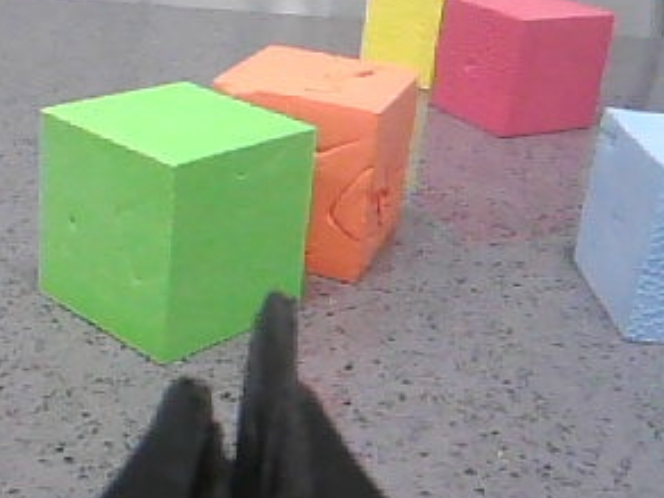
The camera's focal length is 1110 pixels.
[INFO] range to pixel (628,317): 365 mm
[INFO] far object pixel (467,126) vs pixel (617,53): pixel (617,53)
[INFO] pixel (362,353) distance from lens: 339 mm
